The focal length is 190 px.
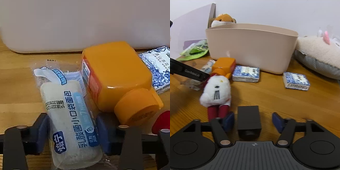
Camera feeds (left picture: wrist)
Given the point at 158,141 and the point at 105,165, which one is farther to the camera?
the point at 105,165

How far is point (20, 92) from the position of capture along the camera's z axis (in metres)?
0.192

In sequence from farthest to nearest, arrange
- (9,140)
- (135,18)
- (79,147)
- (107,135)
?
(135,18) → (79,147) → (107,135) → (9,140)

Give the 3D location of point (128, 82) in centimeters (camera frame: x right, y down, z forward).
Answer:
(3.6, -0.2, 15.6)

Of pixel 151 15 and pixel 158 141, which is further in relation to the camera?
pixel 151 15

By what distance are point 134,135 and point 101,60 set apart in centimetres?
9.0

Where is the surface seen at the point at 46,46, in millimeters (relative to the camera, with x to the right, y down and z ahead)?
(-43, -43, 213)

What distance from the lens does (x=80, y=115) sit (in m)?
0.143

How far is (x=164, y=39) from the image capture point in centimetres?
22.3

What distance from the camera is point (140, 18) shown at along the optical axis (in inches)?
7.49

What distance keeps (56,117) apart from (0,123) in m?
0.065

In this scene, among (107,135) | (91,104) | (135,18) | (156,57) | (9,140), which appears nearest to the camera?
(9,140)

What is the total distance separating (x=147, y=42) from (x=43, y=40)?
0.405 feet

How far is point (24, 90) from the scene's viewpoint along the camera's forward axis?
19.4 cm

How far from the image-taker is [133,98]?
15.0 cm

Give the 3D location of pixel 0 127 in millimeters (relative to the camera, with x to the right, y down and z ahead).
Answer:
(-78, 41, 165)

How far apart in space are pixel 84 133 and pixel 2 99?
9.9 cm

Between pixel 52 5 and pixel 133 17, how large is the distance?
85 mm

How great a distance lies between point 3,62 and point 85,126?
5.47 inches

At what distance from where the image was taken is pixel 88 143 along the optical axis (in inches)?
5.21

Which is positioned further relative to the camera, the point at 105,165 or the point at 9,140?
the point at 105,165

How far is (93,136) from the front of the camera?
0.135 m

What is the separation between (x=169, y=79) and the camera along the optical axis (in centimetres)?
19.0
